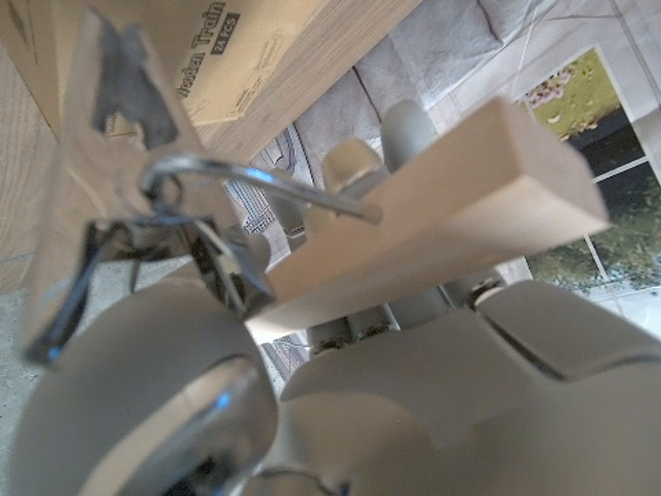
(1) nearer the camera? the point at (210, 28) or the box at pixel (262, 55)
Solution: The point at (210, 28), by the look of it.
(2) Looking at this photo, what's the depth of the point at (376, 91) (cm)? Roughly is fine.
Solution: 50 centimetres.
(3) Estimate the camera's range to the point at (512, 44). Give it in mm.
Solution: It's 378 millimetres away.
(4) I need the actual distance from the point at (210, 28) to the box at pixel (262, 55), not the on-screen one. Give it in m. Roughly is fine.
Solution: Just about 0.05 metres.
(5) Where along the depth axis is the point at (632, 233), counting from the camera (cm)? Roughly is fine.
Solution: Somewhere near 34 centimetres.
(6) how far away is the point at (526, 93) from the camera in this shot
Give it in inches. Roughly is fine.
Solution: About 15 inches.
